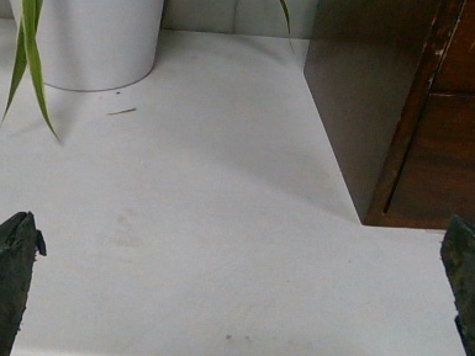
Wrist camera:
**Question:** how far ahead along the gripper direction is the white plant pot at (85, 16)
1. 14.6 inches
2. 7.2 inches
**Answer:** 1.

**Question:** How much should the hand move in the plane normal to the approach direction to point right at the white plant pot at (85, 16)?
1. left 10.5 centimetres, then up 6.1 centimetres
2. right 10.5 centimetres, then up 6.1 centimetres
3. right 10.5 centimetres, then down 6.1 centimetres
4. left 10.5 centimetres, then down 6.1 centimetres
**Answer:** 4.

